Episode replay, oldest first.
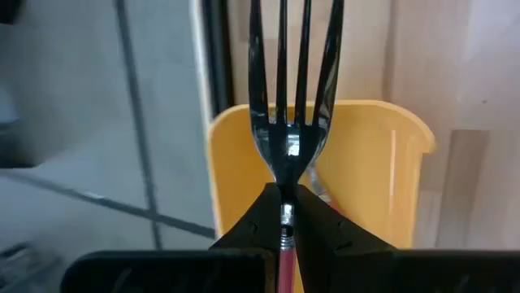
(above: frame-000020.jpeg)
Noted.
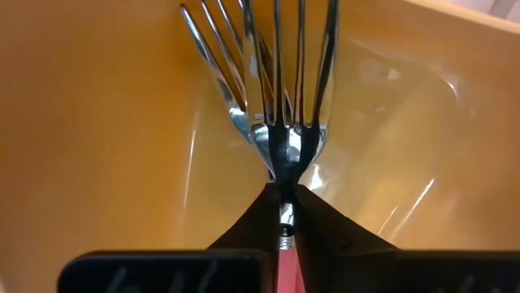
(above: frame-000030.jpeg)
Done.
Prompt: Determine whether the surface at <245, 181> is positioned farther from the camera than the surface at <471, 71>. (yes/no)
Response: yes

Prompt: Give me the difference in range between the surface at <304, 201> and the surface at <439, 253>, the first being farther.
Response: 2.0 inches

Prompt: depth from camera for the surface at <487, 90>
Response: 3.9 inches

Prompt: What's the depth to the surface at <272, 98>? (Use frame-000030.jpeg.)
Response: 3.8 inches

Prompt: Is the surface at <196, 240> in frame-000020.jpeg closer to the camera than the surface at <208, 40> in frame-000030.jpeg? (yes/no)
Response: no

